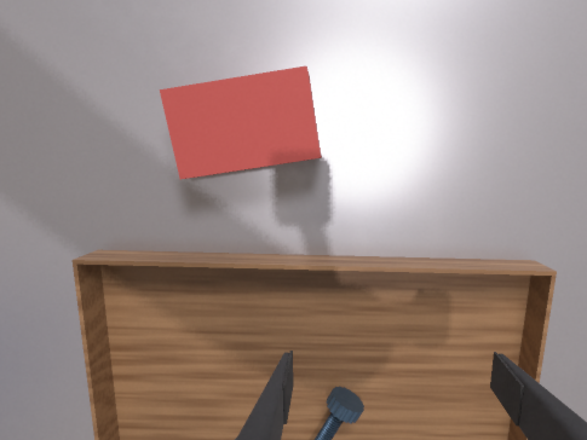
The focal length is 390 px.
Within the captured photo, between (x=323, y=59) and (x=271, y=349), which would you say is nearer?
(x=323, y=59)

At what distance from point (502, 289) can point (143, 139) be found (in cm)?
24.2

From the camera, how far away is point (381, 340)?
0.25 metres

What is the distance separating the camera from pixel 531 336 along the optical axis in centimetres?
23.0

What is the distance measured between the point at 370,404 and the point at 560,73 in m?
0.24

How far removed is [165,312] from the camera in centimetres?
26.4

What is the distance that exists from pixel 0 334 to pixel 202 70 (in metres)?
0.22

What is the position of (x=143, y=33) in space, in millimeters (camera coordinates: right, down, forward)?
(-84, -105, 242)

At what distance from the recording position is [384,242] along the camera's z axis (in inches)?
9.67

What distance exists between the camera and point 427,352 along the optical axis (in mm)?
251

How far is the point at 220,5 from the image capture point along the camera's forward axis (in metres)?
0.23

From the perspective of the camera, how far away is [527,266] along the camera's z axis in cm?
22.3

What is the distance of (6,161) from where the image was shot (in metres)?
0.26

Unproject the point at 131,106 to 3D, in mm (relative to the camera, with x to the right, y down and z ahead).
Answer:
(-95, -66, 249)

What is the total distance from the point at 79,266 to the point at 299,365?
0.15 m

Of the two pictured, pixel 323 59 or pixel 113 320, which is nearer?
pixel 323 59
